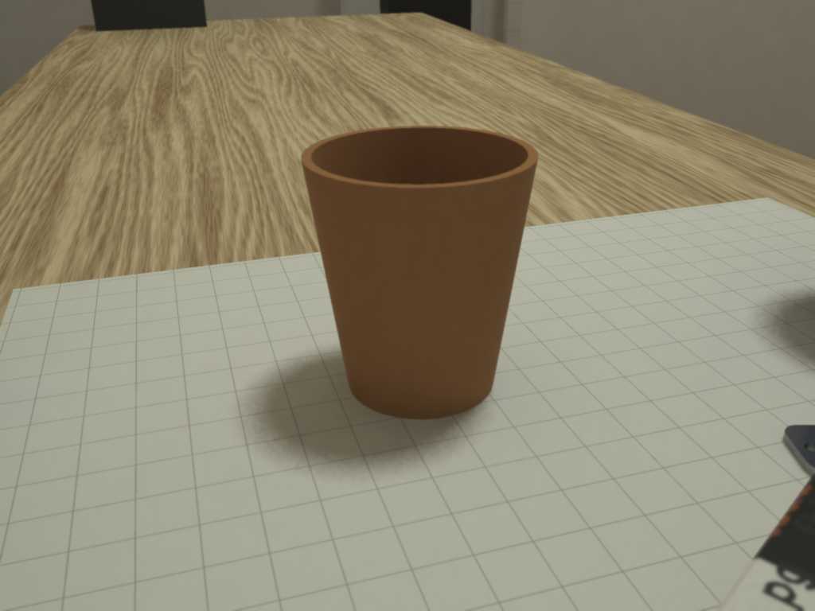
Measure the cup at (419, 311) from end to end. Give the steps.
Real size ≈ 10.0 cm
Edge pixels: (419, 126), (419, 418)
Size in the image = 418 - 126 = 292 px
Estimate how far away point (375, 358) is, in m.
0.249
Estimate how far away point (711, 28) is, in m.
2.694
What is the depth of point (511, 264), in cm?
24.4
